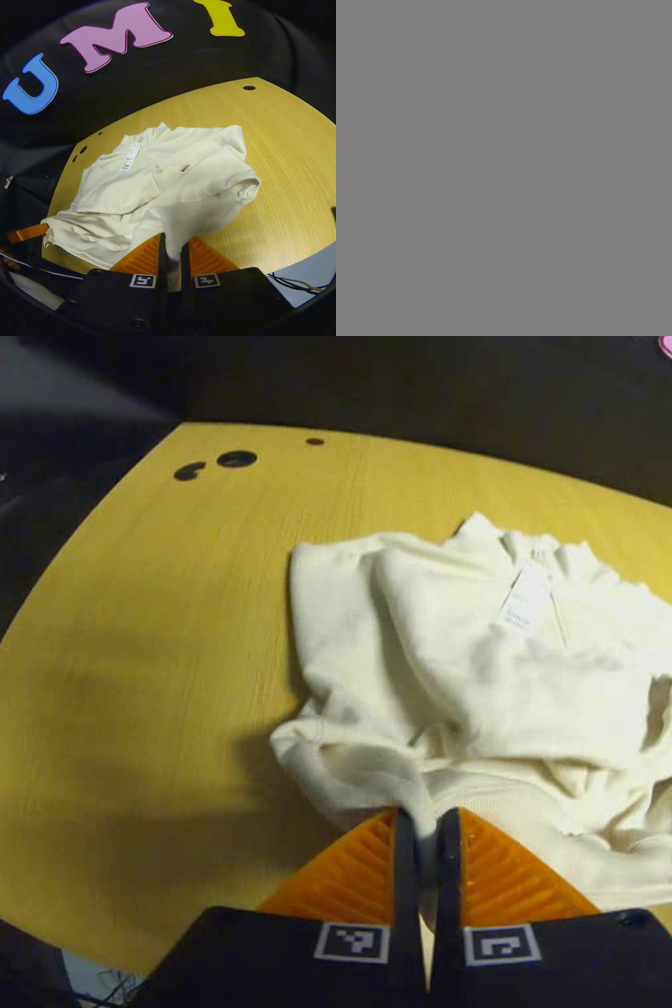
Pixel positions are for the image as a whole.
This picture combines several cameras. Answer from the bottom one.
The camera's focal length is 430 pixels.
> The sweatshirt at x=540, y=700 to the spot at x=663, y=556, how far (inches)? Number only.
18
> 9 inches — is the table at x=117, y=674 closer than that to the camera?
No
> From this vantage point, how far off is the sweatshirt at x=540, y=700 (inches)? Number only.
10
